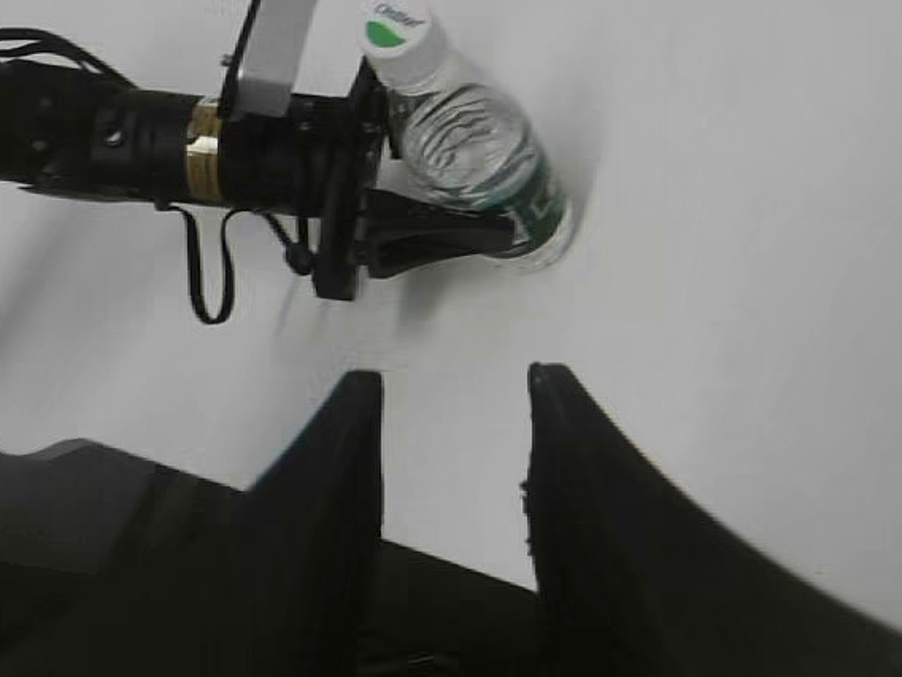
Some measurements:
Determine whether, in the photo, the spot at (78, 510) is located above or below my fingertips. below
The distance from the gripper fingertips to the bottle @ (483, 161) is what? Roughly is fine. roughly 9 inches
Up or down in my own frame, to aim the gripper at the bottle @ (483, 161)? down
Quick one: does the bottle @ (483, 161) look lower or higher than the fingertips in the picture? higher
